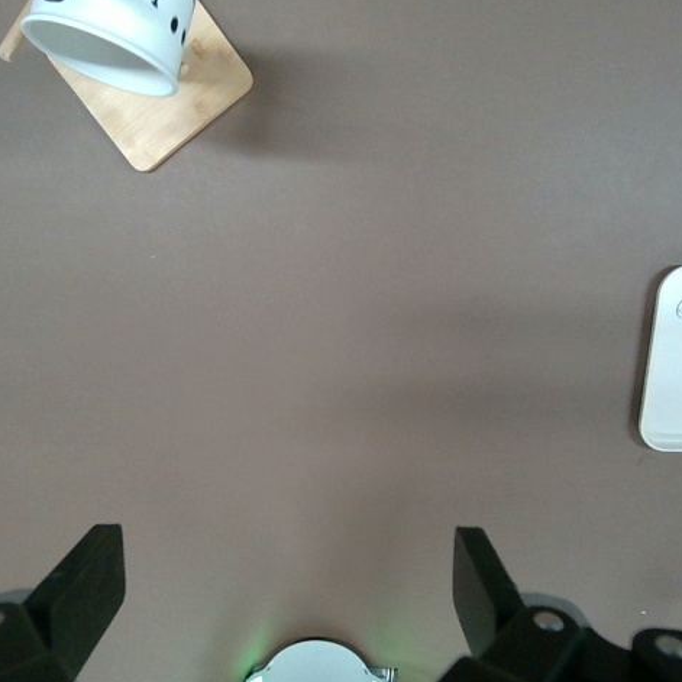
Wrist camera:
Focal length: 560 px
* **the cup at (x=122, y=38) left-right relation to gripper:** Left
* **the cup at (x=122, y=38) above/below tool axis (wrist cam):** Up by 22.3cm
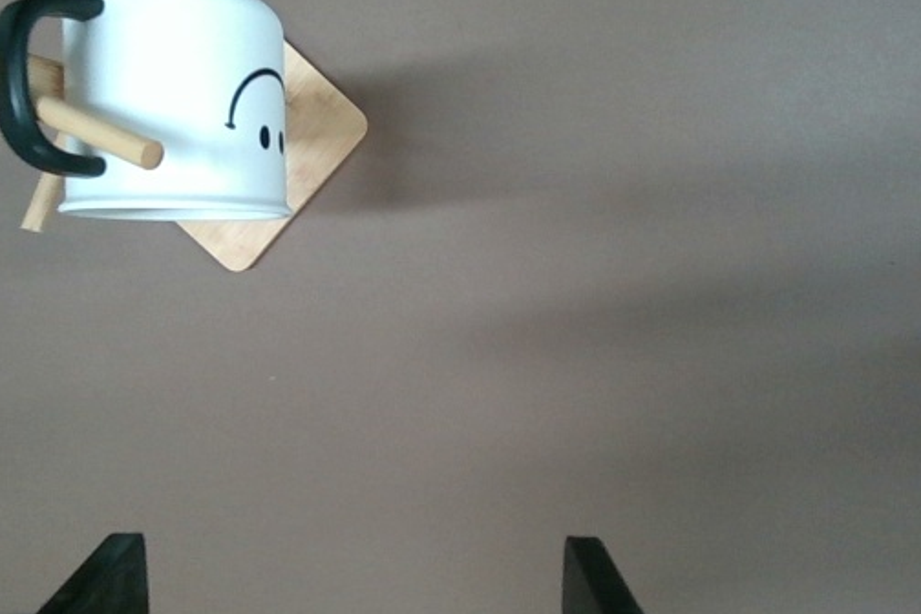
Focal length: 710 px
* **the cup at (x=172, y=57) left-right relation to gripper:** Left
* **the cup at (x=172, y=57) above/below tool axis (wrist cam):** Up by 14.4cm
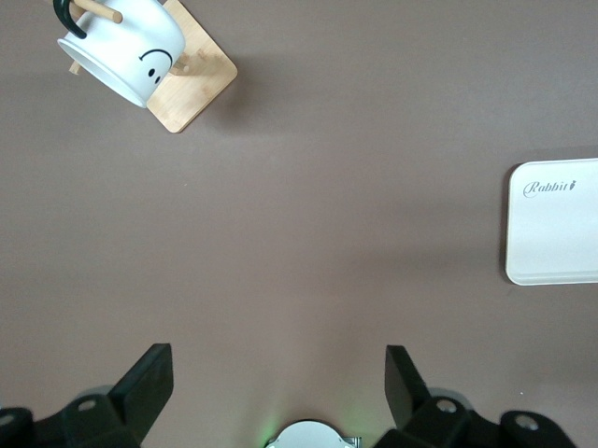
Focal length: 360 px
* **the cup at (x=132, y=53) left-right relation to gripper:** Left
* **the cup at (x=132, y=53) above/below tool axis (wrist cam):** Up by 20.7cm
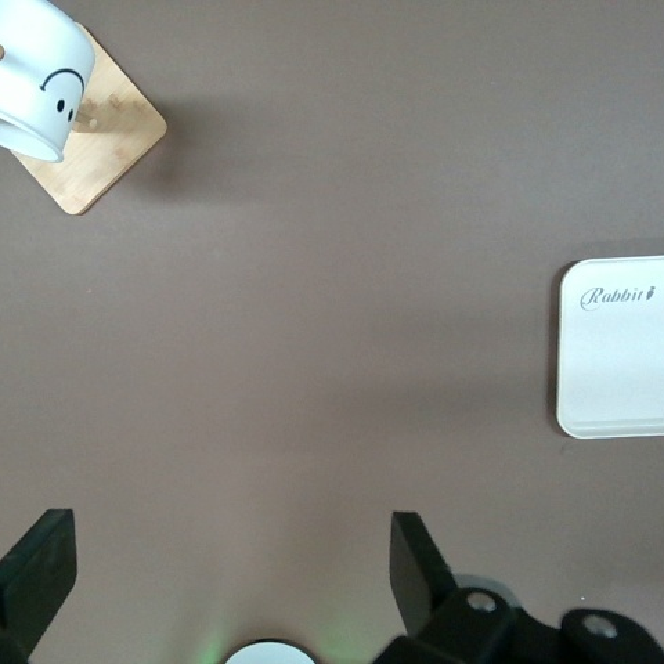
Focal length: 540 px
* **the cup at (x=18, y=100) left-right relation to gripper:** Left
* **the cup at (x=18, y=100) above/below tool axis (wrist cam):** Up by 20.2cm
